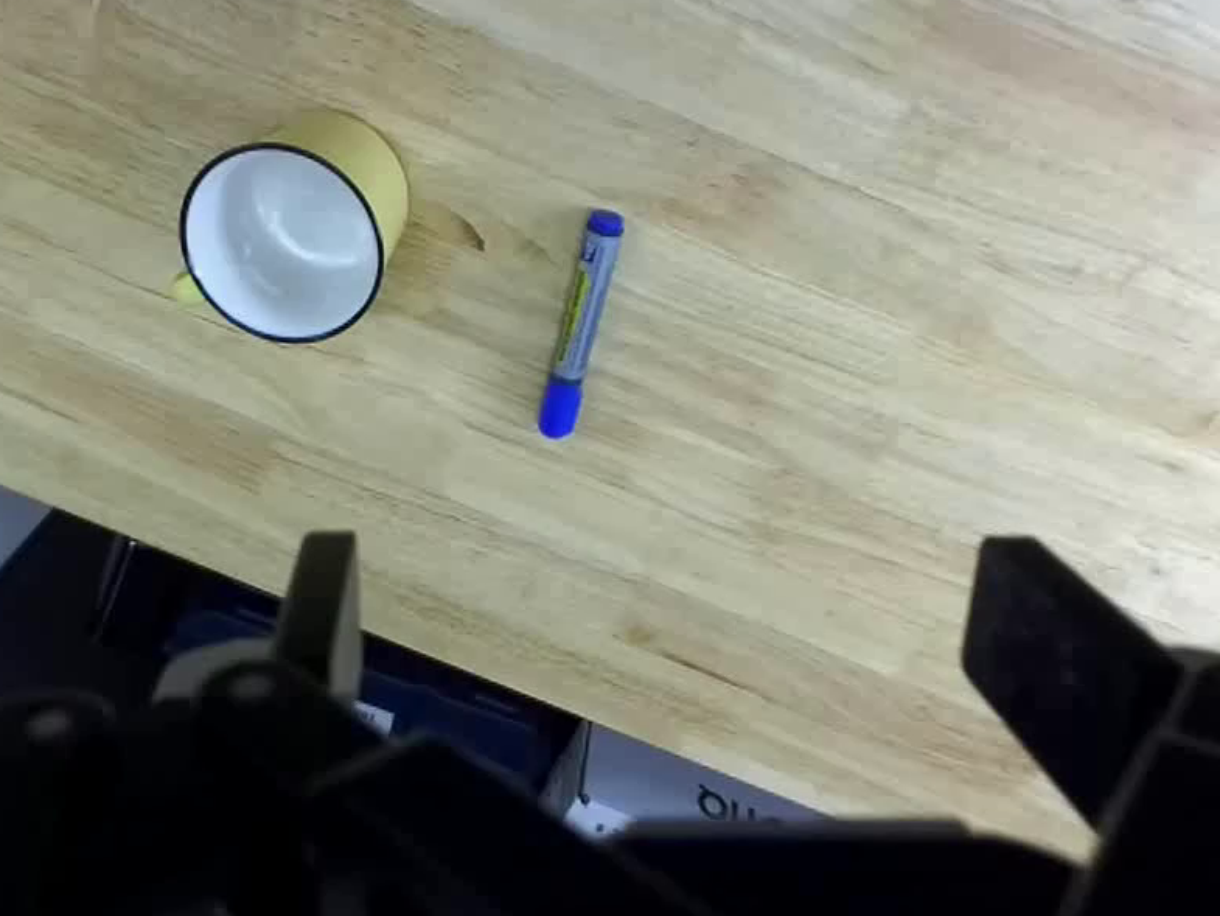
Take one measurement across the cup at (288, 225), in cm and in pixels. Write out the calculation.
True size ≈ 11.6 cm
Opposite edges: (246, 331), (335, 110)
Size in pixels = √((335 - 246)² + (331 - 110)²) = 238 px
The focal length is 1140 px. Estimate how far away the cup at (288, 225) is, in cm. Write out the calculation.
Distance = focal length × true size / size in pixels = 1140 × 11.6 / 238 = 55.6 cm
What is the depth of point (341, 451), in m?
0.68
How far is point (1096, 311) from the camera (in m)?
0.56
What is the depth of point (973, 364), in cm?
57.9
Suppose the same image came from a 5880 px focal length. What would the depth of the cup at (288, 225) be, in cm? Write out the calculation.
Distance = focal length × true size / size in pixels = 5880 × 11.6 / 238 = 286.6 cm
